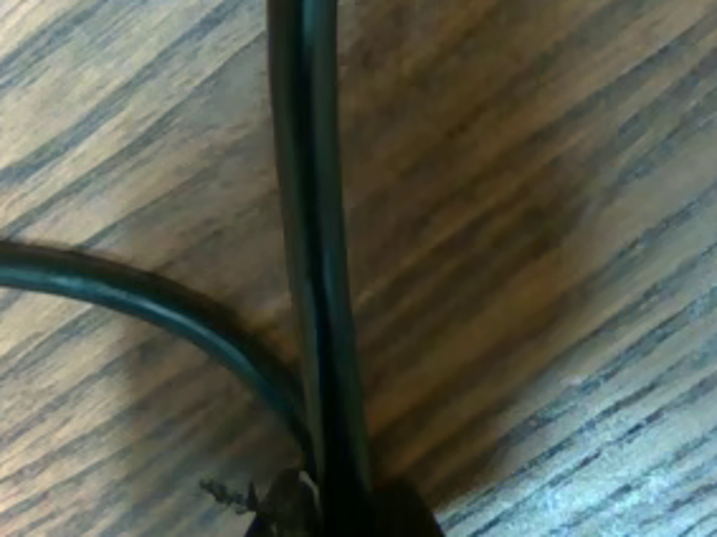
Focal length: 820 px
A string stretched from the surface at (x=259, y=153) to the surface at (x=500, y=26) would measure 0.028 m.
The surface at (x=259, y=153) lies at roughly 0.086 m from the camera.
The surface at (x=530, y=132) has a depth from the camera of 0.082 m.
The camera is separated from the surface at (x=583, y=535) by 0.097 m.
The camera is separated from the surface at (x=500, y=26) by 0.078 m.
